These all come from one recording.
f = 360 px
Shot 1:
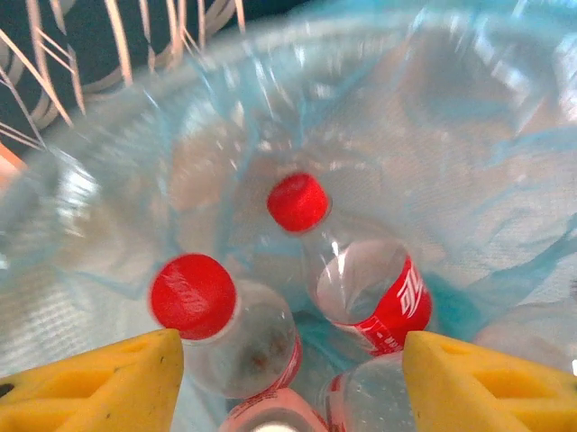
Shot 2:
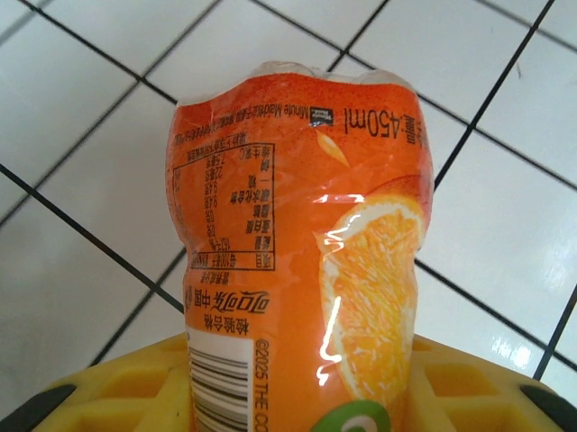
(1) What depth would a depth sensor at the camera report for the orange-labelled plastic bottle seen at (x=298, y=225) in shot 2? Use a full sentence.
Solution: Looking through the camera, the orange-labelled plastic bottle seen at (x=298, y=225) in shot 2 is about 5.7 cm away.
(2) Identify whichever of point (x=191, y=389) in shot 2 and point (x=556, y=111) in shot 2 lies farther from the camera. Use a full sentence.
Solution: Between point (x=191, y=389) in shot 2 and point (x=556, y=111) in shot 2, the more distant from the lens is point (x=556, y=111) in shot 2.
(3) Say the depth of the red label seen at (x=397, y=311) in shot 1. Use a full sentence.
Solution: The depth of the red label seen at (x=397, y=311) in shot 1 is 20.9 cm.
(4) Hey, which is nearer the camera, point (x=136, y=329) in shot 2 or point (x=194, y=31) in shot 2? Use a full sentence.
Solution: Comparing how far point (x=136, y=329) in shot 2 and point (x=194, y=31) in shot 2 are from the camera, the nearer is point (x=136, y=329) in shot 2.
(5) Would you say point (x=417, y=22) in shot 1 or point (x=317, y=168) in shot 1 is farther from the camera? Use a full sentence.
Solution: Between point (x=417, y=22) in shot 1 and point (x=317, y=168) in shot 1, the one lying at greater depth is point (x=317, y=168) in shot 1.
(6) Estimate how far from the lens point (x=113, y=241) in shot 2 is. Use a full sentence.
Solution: From the lens, point (x=113, y=241) in shot 2 is about 20.9 cm away.
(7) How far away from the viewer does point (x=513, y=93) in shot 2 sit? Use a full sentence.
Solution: Point (x=513, y=93) in shot 2 appears at a camera distance of 24.2 cm.
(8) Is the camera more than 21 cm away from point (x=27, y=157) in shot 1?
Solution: Yes.
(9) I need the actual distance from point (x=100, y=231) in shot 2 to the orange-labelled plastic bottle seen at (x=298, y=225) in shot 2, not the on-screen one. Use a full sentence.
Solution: A string stretched from point (x=100, y=231) in shot 2 to the orange-labelled plastic bottle seen at (x=298, y=225) in shot 2 would measure 19.1 cm.
